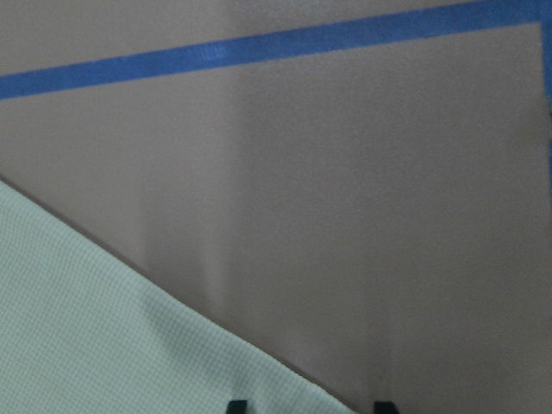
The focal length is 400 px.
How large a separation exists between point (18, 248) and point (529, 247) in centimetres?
20.3

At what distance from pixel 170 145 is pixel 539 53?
0.138 meters

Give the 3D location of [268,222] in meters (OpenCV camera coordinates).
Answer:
(-0.003, 0.007, 0.154)

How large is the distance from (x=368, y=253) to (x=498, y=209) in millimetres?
48

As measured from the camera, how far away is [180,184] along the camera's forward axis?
0.523ft

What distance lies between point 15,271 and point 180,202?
8.2 cm

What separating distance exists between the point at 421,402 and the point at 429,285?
0.146ft

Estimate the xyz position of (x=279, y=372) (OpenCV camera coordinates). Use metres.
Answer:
(0.001, 0.065, 0.155)

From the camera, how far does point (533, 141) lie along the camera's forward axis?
5.44 inches

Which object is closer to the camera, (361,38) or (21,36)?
(361,38)

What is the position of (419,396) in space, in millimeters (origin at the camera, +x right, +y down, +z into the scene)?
(53, 71, 149)

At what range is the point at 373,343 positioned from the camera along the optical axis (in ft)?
0.493

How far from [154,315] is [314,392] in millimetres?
70

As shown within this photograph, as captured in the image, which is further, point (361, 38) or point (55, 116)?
point (55, 116)

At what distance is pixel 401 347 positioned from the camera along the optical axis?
5.86 inches

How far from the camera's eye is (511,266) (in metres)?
0.141

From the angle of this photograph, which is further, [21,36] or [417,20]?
[21,36]

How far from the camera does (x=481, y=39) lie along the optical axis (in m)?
0.139

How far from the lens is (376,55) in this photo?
14.5cm

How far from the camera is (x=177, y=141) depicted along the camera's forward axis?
0.159 m

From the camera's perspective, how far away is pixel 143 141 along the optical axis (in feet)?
0.528
